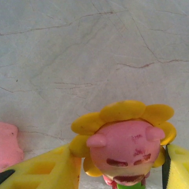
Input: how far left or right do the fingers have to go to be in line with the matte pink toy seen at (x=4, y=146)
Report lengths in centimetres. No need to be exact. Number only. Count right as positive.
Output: -8
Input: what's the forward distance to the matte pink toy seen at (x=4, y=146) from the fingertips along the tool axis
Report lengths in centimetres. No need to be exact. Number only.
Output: 1
